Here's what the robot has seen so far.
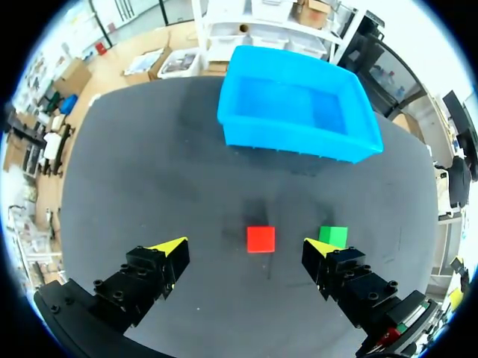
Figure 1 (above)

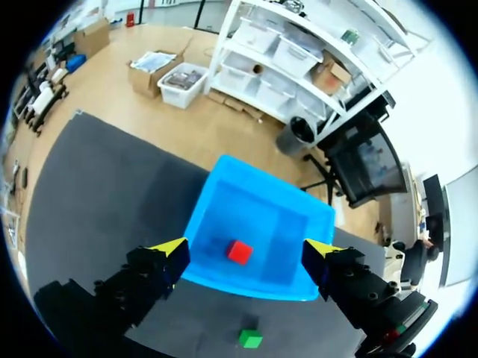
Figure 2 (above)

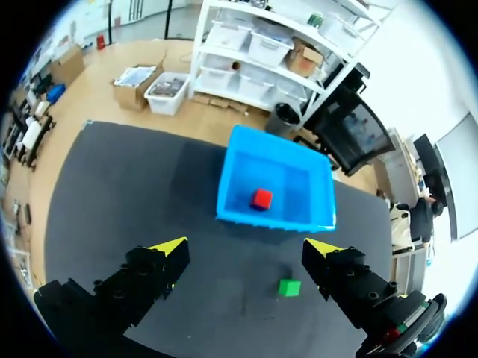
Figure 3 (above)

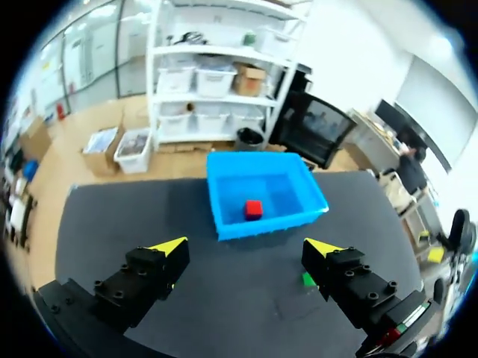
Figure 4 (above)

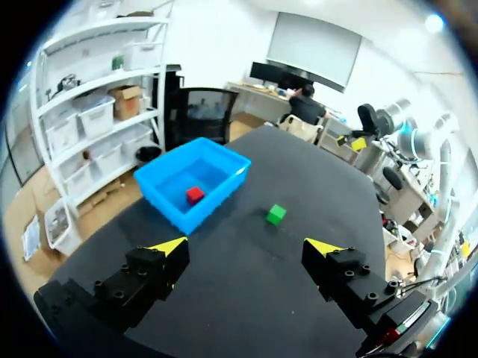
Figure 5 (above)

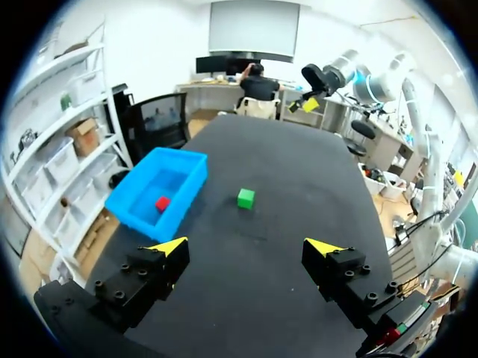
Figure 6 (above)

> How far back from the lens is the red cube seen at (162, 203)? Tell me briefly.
Roughly 30.5 cm from the viewpoint.
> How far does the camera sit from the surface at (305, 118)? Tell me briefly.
Approximately 274.9 cm.
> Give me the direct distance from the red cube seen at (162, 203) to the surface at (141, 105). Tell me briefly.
Looks like 88.4 cm.
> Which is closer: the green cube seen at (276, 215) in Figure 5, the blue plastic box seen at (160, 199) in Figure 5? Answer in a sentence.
The blue plastic box is closer to the camera.
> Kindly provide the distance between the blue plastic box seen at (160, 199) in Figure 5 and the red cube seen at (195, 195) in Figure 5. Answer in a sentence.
They're about 8.6 cm apart.
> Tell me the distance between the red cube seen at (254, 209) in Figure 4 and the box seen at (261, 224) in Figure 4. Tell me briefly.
About 6.2 cm apart.
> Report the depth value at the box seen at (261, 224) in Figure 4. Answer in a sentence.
It's about 24.1 cm away.
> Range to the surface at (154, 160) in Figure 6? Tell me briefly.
38.8 cm, roughly.
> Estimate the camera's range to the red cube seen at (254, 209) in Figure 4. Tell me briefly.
Estimated at 30.1 cm.
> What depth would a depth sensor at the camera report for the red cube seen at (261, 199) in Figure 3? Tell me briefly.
Approximately 28.2 cm.
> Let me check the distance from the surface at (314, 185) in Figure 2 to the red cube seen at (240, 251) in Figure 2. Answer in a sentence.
It's about 119.6 cm.
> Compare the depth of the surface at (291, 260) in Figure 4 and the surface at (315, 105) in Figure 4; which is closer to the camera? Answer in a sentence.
That would be the surface at (291, 260) in Figure 4.
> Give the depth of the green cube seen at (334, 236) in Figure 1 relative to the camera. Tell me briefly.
Around 17.1 cm.
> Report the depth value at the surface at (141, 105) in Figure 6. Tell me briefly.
77.7 cm or so.
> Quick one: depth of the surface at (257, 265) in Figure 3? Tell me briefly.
Roughly 26.3 cm.
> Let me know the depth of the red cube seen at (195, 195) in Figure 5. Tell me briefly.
32.1 cm.
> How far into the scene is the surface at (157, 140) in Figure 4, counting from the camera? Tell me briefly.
128.0 cm from the camera.
